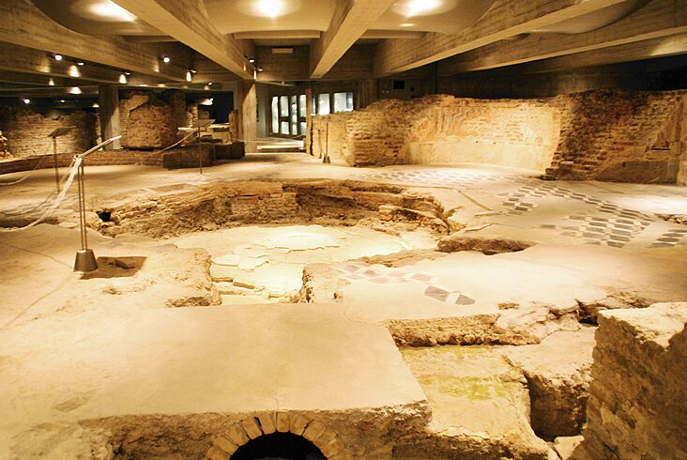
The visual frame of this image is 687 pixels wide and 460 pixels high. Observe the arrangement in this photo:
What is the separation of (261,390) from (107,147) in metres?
18.1

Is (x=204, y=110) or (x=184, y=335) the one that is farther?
(x=204, y=110)

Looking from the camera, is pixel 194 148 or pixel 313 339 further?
pixel 194 148

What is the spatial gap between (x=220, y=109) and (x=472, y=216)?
2945cm

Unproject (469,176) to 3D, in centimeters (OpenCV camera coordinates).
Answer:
(341, -146, 1214)

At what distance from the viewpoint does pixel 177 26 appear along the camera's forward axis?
789 cm

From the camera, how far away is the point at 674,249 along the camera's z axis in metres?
5.59

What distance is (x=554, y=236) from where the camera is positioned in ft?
20.9

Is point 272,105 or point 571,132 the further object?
point 272,105

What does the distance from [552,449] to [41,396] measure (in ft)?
10.8

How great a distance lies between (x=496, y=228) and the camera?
676 centimetres

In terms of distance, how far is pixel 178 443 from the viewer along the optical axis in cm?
247

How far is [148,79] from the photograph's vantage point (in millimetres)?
18739

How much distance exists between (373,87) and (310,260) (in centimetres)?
1284

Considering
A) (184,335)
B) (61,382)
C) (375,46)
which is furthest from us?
(375,46)

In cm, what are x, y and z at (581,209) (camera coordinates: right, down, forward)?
(423, -36, 805)

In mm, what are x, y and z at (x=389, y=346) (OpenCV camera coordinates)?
(324, 837, 3201)

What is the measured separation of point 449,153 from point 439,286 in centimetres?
1123

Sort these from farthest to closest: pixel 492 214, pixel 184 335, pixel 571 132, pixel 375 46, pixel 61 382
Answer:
pixel 375 46 → pixel 571 132 → pixel 492 214 → pixel 184 335 → pixel 61 382

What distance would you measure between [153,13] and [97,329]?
548 centimetres

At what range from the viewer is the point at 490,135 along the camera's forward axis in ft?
47.3

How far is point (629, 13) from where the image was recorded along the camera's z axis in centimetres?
920

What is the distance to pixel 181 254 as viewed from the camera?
559 centimetres
